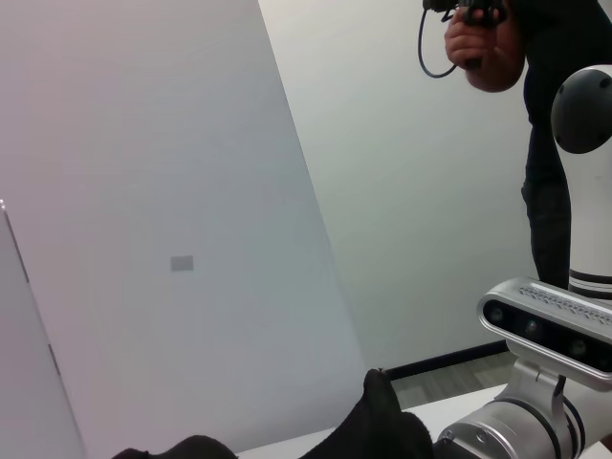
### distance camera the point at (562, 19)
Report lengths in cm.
The camera is 103.4 cm from the point at (562, 19).

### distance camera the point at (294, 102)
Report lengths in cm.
218.0 cm, roughly.

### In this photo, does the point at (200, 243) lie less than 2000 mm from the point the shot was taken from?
Yep

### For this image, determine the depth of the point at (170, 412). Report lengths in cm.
Its depth is about 81.8 cm.

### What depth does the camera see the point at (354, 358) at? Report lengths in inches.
About 32.3 in.

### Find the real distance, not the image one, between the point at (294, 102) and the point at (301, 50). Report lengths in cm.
Roughly 19.1 cm in a straight line.

